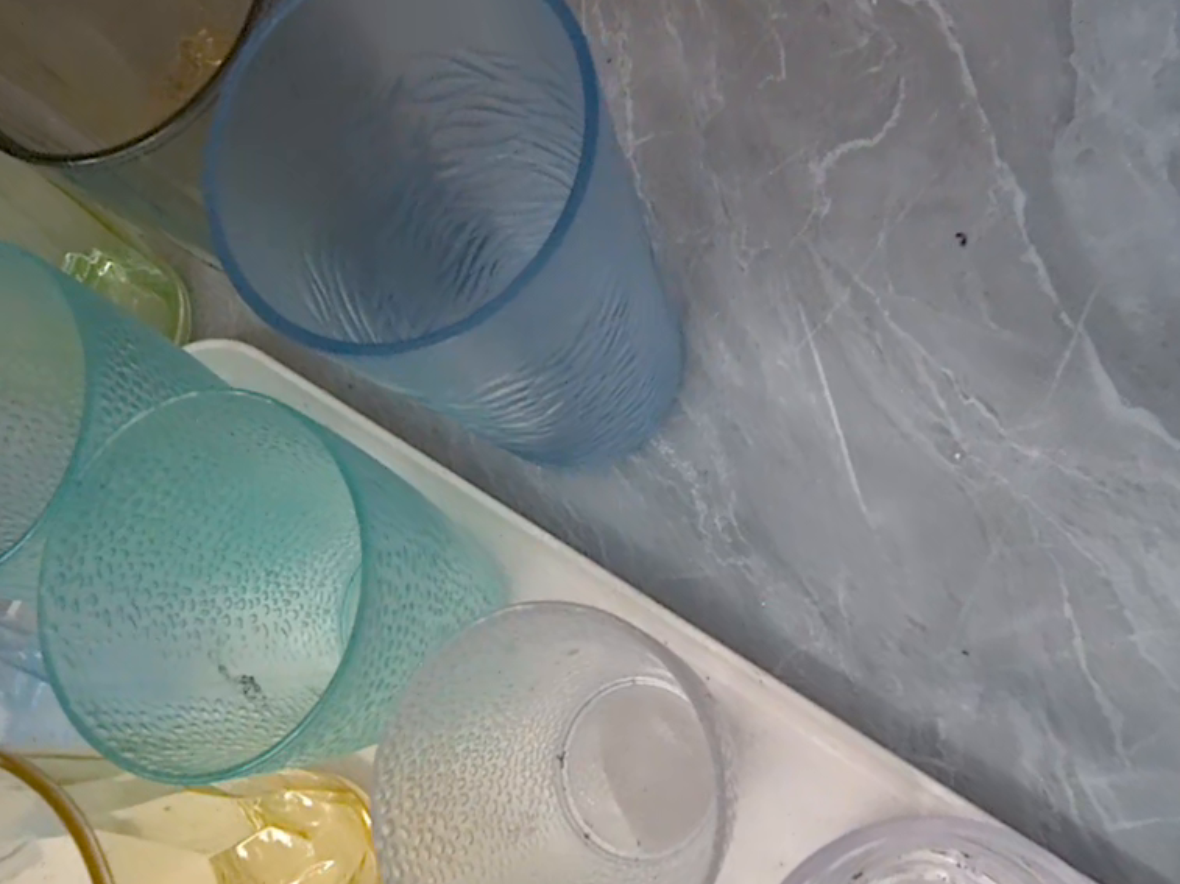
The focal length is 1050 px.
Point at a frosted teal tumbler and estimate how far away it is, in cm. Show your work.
Pixel: (254, 571)
Edge pixels: (88, 466), (379, 728)
Size in pixels = √((379 - 88)² + (728 - 466)²) = 392 px
Physical size ≈ 8.5 cm
Depth = focal length · physical size / size in pixels = 1050 · 8.5 / 392 = 22.8 cm
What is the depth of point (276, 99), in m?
0.226
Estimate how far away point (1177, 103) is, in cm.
31.6
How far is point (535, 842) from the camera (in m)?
0.215
